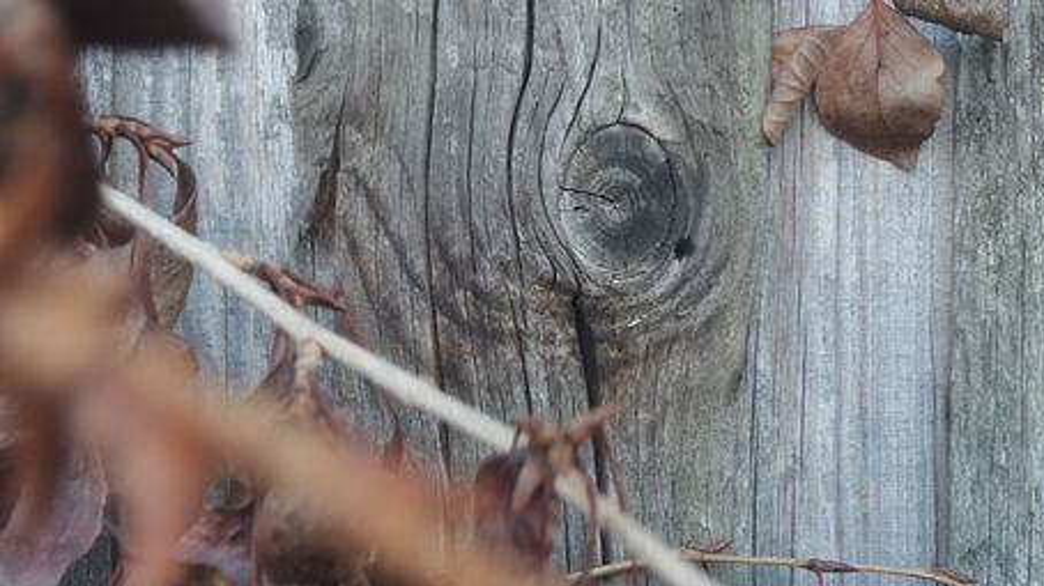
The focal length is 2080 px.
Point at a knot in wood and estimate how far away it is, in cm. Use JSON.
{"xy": [619, 203], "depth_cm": 45.9}
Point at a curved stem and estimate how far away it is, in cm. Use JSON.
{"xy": [856, 568], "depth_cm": 46.0}
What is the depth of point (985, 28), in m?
0.465
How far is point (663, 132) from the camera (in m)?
0.462
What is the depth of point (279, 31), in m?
0.479
